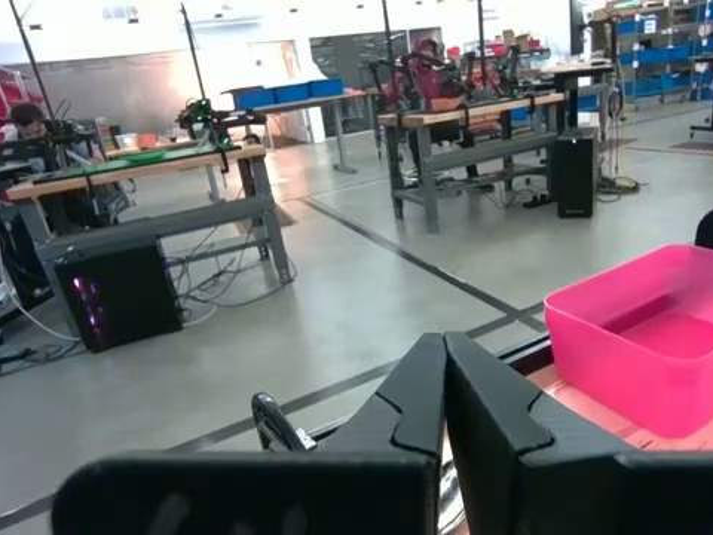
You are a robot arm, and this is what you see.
whether the spot at (x=42, y=238) is farther from the viewer than the spot at (x=496, y=125)
Return a boolean.

false

Distance of the spot at (x=306, y=100) from camera < 6 meters? Return a boolean.

true

Say how far the spot at (x=441, y=278) is from the spot at (x=496, y=125). [metres]

about 1.8 meters

Straight-line distance, the spot at (x=31, y=379) to the spot at (x=419, y=391) in metres?

about 2.9 meters

From this vantage point, how far off is the spot at (x=31, y=379) in metres?

about 2.5 meters

